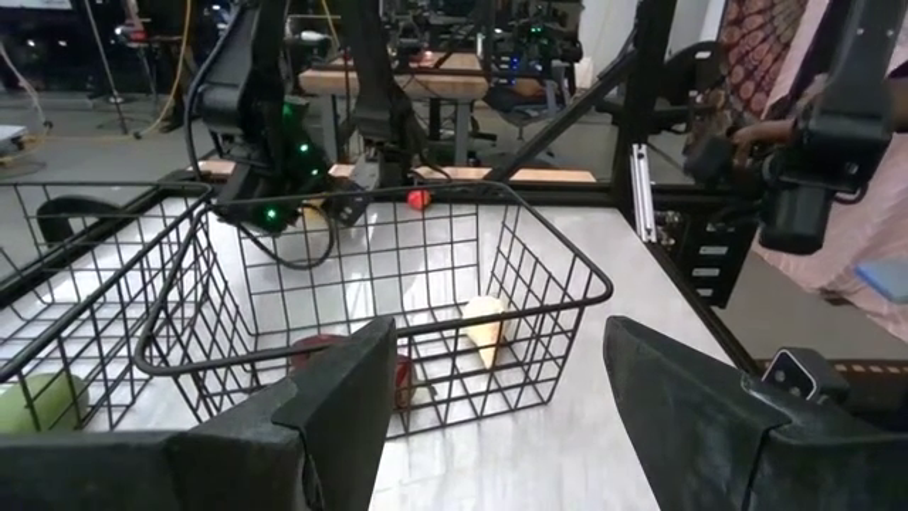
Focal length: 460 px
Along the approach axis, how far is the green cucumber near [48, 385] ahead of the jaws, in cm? ~17.3 centimetres
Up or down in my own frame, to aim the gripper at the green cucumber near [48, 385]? down
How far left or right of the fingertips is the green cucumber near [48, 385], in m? 0.299 metres left
